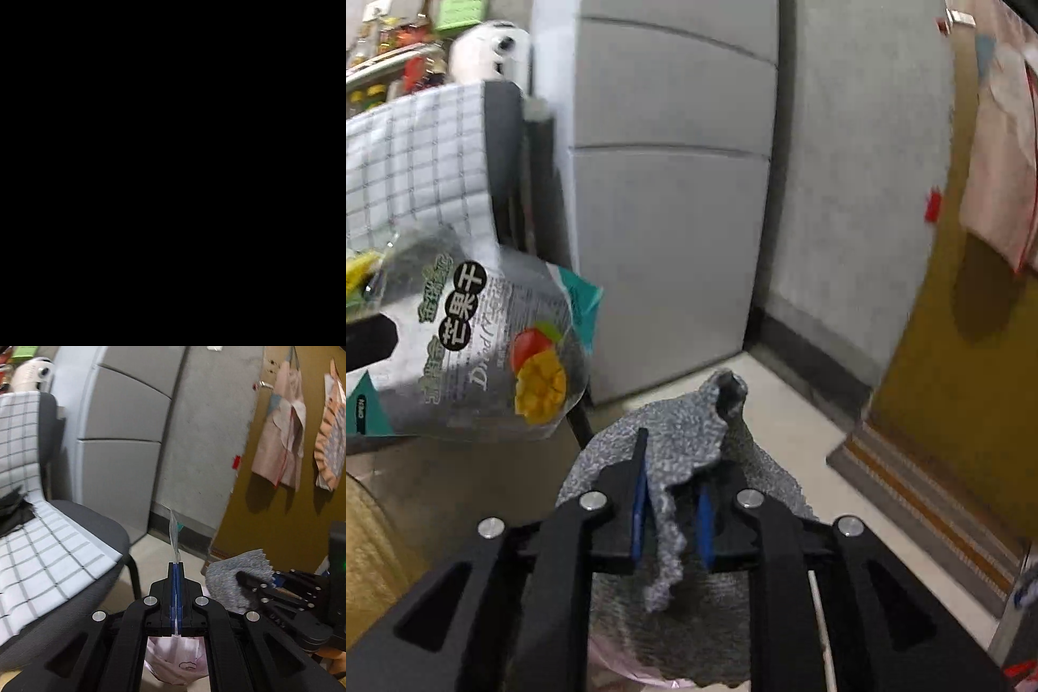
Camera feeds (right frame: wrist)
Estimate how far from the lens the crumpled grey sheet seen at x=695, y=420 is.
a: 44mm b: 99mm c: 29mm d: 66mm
b
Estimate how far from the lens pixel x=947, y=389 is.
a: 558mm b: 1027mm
a
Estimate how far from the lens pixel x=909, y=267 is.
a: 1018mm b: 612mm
b
